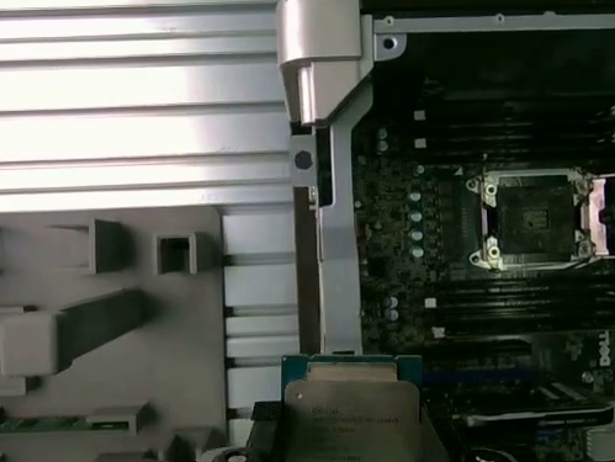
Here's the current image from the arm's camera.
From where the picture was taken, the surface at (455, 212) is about 36.2 cm away.
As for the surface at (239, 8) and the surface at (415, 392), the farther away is the surface at (239, 8).
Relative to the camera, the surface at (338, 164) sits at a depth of 22.9 cm.
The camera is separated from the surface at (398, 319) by 36.1 cm.
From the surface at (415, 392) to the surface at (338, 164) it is 11.5 cm.
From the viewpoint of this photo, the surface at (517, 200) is 36.0 cm away.
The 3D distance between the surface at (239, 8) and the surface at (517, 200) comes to 26.2 cm.
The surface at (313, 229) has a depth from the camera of 36.2 cm.
